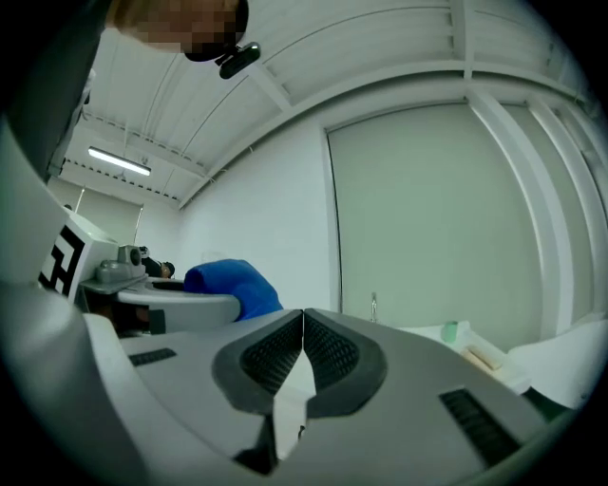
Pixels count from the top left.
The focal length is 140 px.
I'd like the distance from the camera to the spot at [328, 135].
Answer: 129.4 centimeters
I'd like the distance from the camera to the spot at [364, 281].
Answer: 88.9 centimeters
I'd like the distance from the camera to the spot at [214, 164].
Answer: 204.2 centimeters
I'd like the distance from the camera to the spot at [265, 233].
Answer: 123.2 centimeters
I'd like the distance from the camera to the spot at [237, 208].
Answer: 158.2 centimeters
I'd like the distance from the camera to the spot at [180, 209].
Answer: 313.3 centimeters
